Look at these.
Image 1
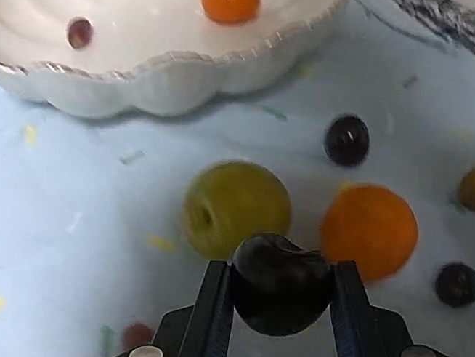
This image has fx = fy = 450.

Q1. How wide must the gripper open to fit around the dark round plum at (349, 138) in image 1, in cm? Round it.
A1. It measures about 3 cm.

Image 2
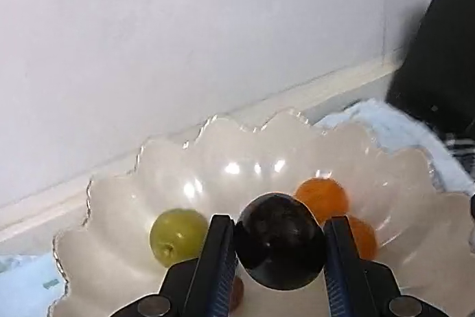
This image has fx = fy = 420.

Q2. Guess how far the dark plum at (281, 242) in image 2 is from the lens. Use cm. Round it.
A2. The depth is 11 cm.

